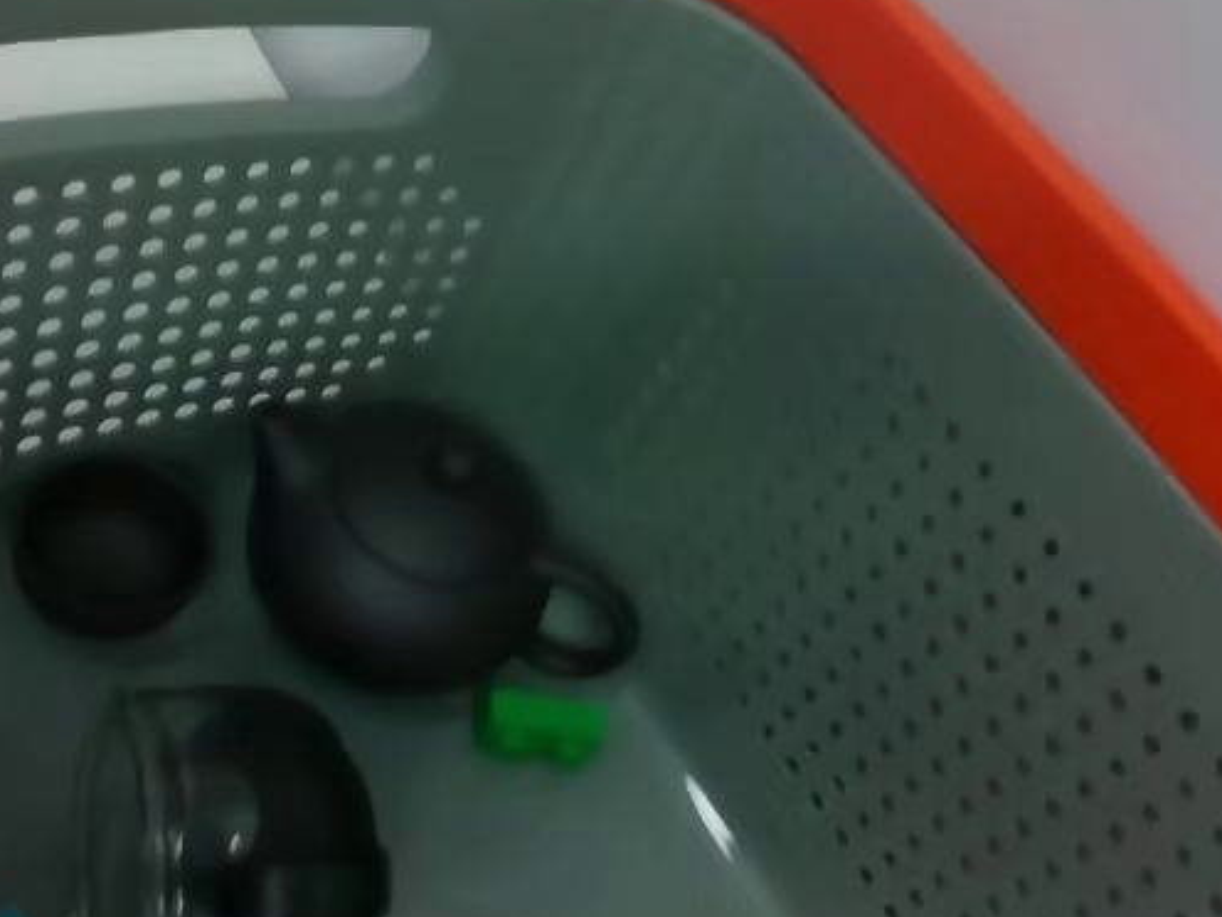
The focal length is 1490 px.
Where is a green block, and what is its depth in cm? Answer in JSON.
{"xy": [543, 723], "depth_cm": 38.8}
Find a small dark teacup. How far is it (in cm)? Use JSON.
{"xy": [109, 541], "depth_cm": 36.4}
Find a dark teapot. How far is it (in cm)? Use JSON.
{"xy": [402, 546], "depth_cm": 35.7}
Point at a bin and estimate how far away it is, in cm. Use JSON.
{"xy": [846, 546], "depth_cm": 34.4}
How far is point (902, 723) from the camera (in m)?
0.34
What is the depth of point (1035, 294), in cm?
29.5
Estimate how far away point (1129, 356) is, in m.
0.28
